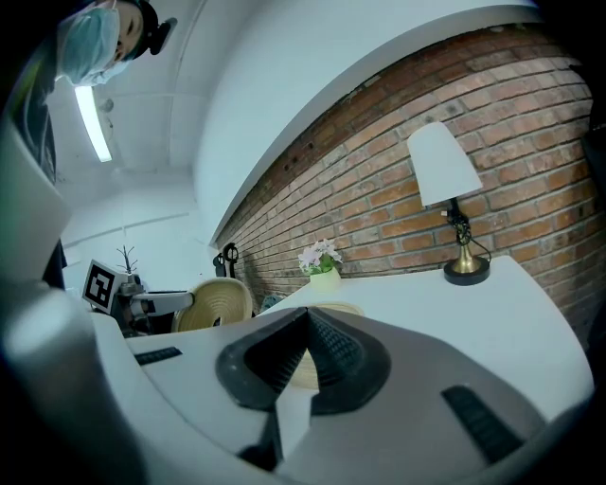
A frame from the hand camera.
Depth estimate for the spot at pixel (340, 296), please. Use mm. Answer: Maybe 488 mm.
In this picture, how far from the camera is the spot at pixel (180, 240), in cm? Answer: It's 215.8 cm away.
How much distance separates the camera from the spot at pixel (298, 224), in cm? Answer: It's 78.1 cm away.
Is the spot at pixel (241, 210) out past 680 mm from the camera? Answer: Yes.
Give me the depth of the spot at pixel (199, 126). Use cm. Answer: I'd estimate 152.9 cm.
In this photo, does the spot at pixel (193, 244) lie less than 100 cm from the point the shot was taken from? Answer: No.
